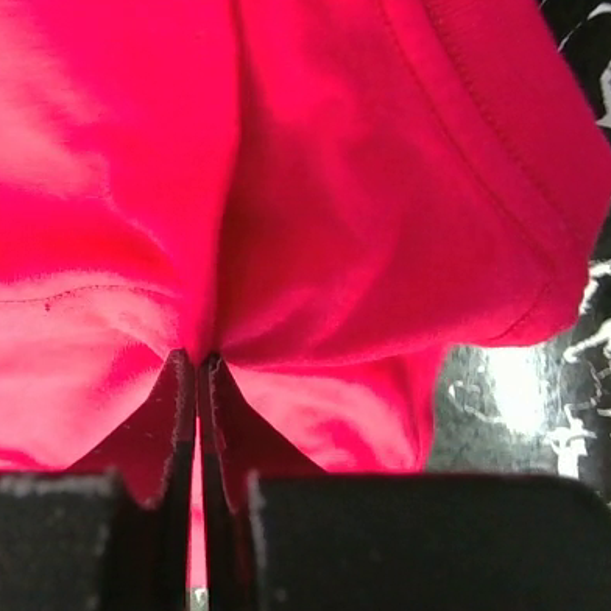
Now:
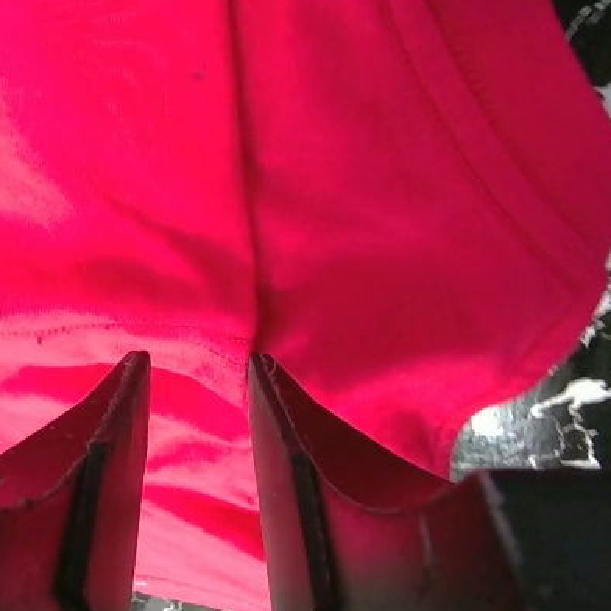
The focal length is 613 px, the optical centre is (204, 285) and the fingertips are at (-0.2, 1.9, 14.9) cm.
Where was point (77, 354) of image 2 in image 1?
[87, 320]
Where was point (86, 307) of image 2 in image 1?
[91, 270]
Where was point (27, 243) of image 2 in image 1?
[39, 212]
